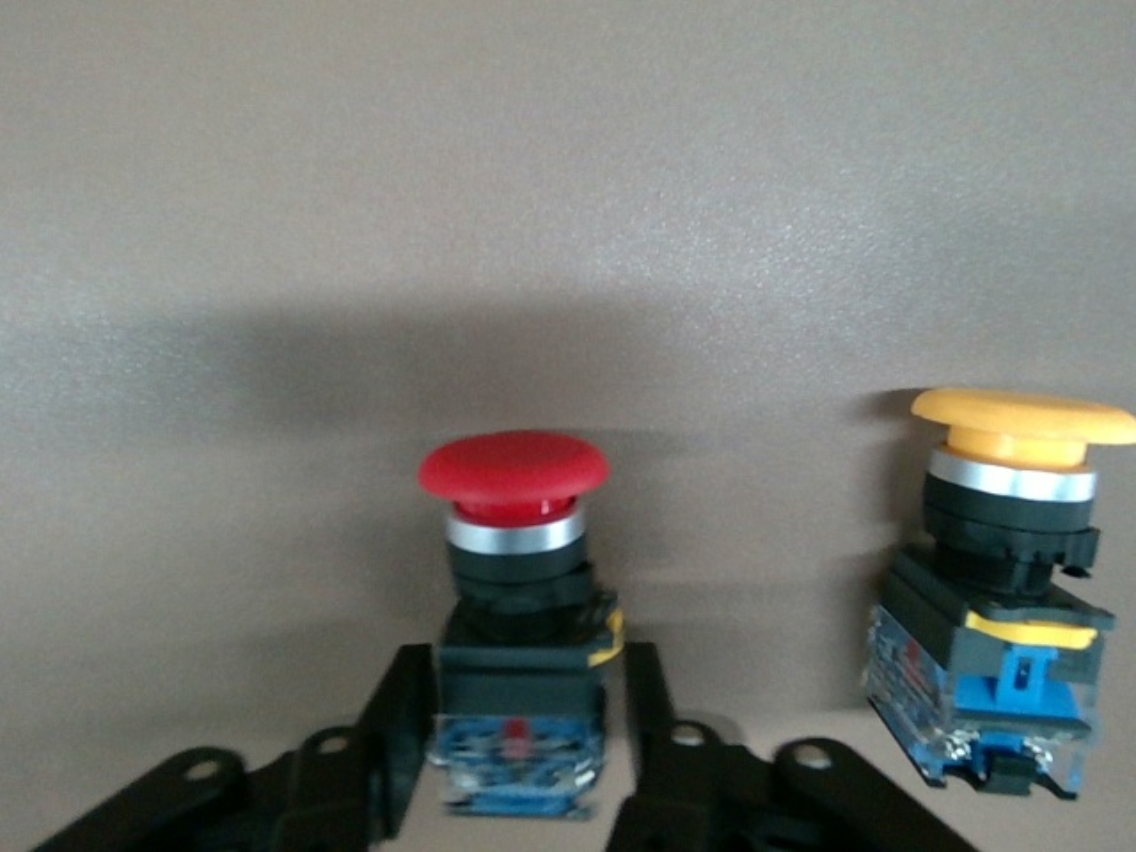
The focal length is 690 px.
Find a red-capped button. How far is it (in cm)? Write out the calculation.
Location: (506, 478)
Endpoints: (419, 479), (604, 479)
Apparent size = 604 − 419 = 185 px
Physical size ≈ 3.6 cm
Depth = focal length × physical size / apparent size = 690 × 3.6 / 185 = 13.4 cm
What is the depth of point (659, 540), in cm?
16.1
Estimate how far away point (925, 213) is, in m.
0.147
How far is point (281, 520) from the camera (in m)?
0.162
